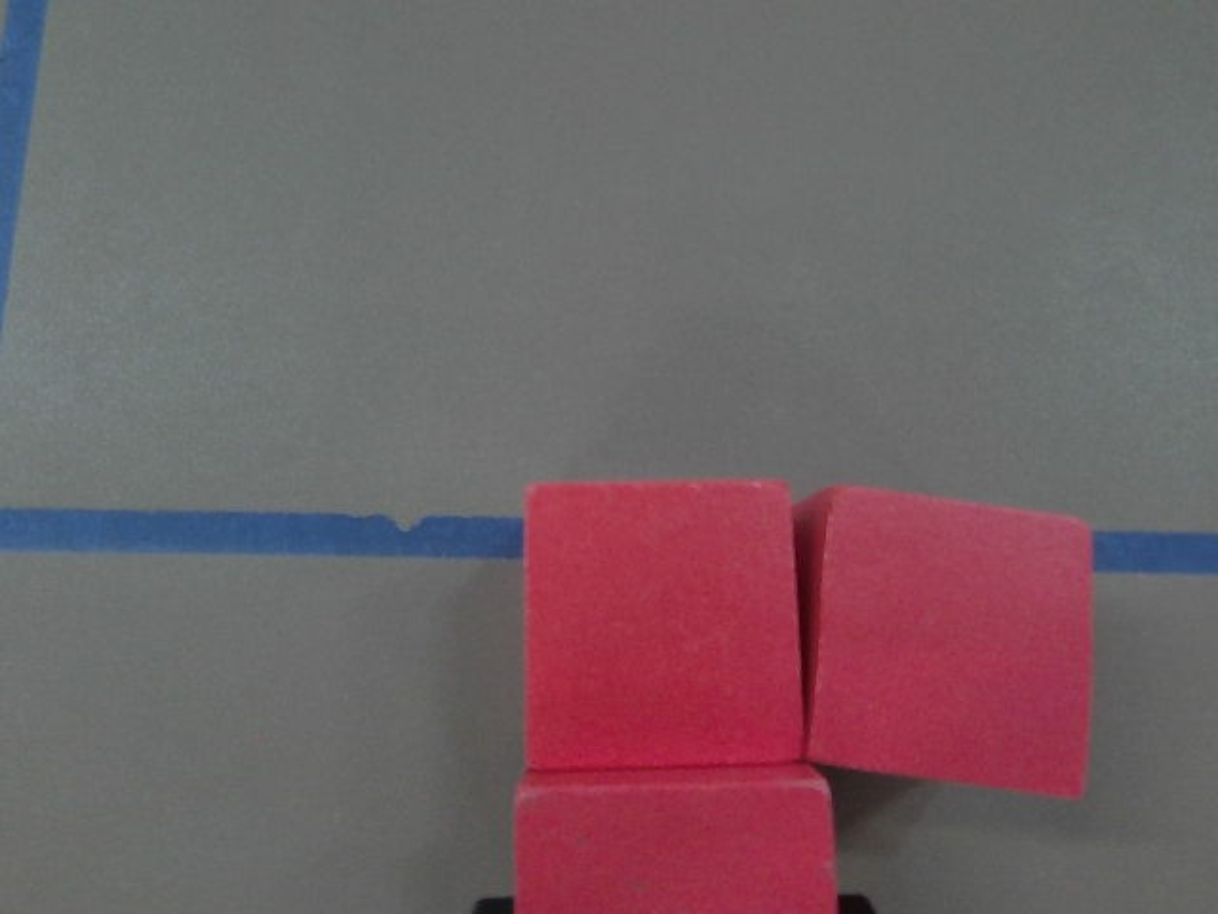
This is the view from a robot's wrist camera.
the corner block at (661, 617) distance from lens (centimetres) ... 16.1
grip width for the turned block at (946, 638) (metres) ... 0.054
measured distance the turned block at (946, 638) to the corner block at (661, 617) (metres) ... 0.053
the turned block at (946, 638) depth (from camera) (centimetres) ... 16.2
